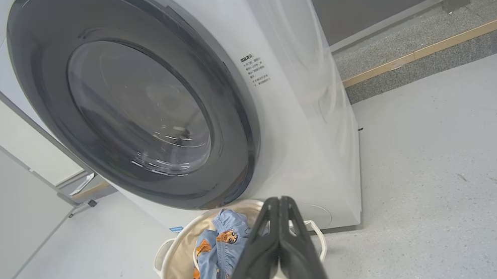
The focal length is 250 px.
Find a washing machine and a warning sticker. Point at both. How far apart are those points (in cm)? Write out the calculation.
Washing machine: pixel (188, 87), depth ≈ 39.7 cm
Warning sticker: pixel (253, 64), depth ≈ 37.8 cm
Difference across the image ≈ 11.1 cm
Depth difference = 39.7 - 37.8 = 1.9 cm
Total distance = sqrt(difference across the image^2 + depth difference^2) = sqrt(11.1^2 + 1.9^2) = 11.3 cm
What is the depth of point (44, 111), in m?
0.510
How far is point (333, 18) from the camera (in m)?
1.116
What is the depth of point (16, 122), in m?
1.851
